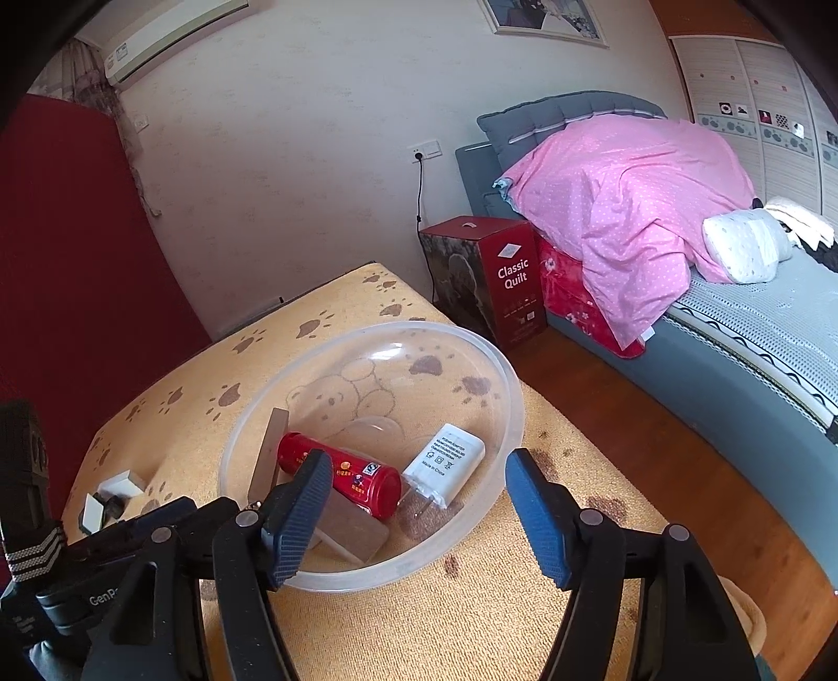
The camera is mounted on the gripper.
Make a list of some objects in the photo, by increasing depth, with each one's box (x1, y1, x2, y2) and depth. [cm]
1. brown wooden block: [315, 490, 389, 566]; 15.2 cm
2. red cylindrical container: [277, 432, 402, 521]; 16.4 cm
3. white power adapter: [403, 423, 485, 509]; 17.1 cm
4. brown wooden block: [247, 408, 289, 504]; 19.6 cm
5. clear plastic bowl: [218, 321, 524, 592]; 27.5 cm
6. pink blanket: [503, 115, 755, 349]; 70.4 cm
7. red cardboard box: [420, 216, 546, 350]; 117.0 cm

